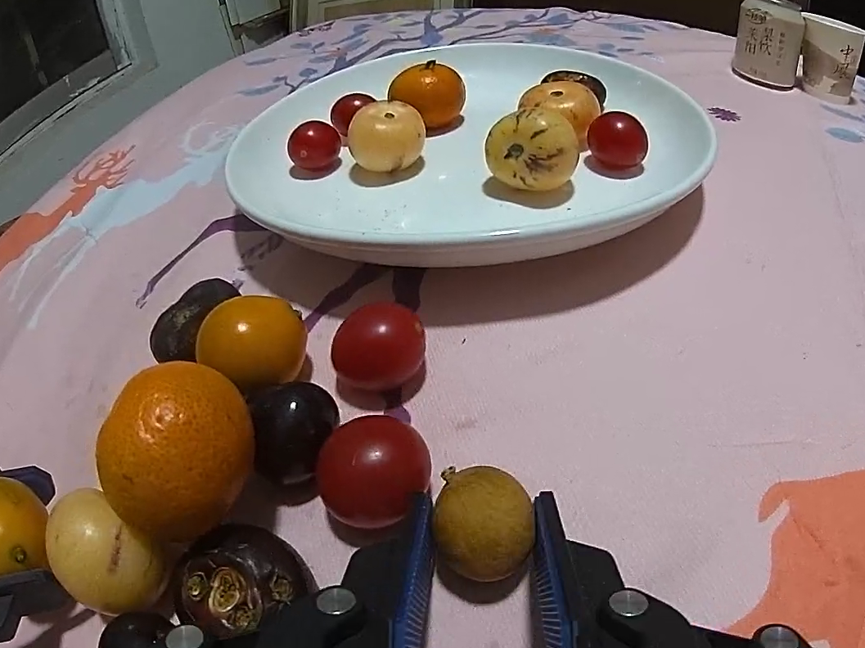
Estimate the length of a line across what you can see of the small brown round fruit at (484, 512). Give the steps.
Actual size ≈ 2.8 cm
Endpoints: (484, 465), (484, 582)
Size in pixels = 582 − 465 = 117 px
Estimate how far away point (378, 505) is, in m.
0.121
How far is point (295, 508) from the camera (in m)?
0.142
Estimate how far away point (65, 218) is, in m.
0.283
